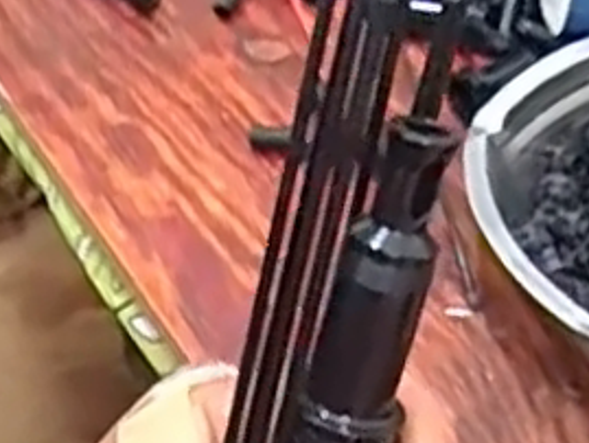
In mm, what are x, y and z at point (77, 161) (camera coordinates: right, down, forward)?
(-97, -27, 579)

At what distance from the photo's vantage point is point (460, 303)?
527mm

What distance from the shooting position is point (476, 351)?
515mm

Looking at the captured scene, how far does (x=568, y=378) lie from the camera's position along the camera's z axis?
505 millimetres

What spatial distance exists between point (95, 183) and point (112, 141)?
22 mm

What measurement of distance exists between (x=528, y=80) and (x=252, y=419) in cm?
32.1

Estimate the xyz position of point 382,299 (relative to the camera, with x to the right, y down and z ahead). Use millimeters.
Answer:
(16, 14, 239)

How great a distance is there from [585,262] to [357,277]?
0.295m

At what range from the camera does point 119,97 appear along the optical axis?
0.595 m

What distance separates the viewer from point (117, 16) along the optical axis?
0.630 metres

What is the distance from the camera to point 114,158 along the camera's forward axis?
0.565 meters

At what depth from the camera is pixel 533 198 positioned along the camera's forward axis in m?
0.536

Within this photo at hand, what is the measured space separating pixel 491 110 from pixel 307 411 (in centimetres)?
30.3

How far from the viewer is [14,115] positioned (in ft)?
1.949

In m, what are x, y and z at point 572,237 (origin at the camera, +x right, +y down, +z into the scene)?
(0.113, 0.007, 0.523)

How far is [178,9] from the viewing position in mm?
636

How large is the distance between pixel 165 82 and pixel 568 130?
0.619ft
